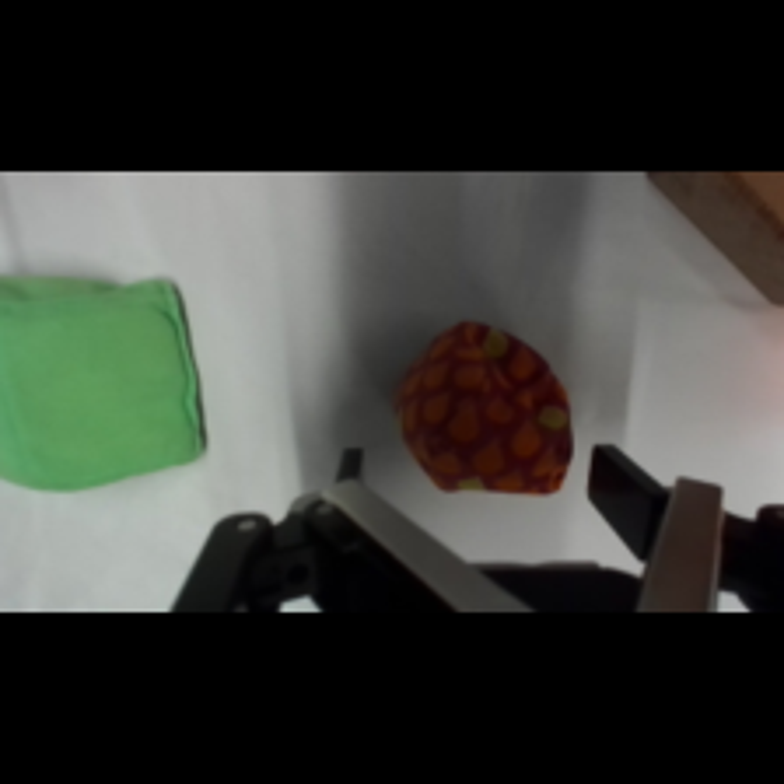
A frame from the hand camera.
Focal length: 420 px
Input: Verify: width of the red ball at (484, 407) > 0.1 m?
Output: no
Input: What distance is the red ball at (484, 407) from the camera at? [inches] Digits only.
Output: 5.9
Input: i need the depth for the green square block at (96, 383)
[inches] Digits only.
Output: 6.6
